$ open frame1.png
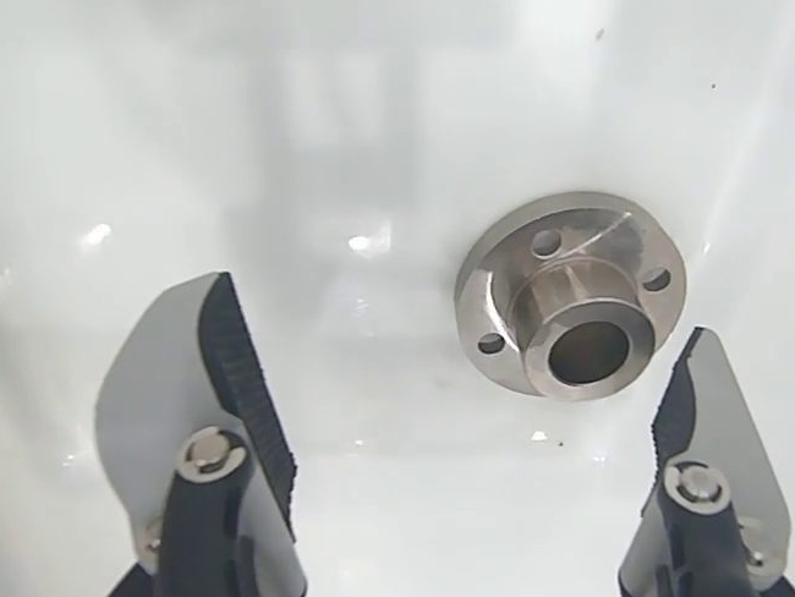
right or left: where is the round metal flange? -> Right
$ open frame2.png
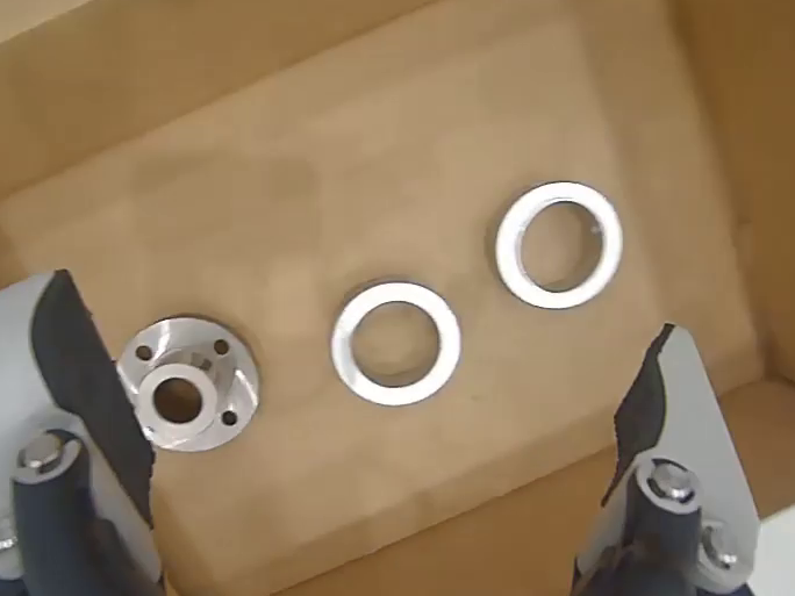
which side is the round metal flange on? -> Left
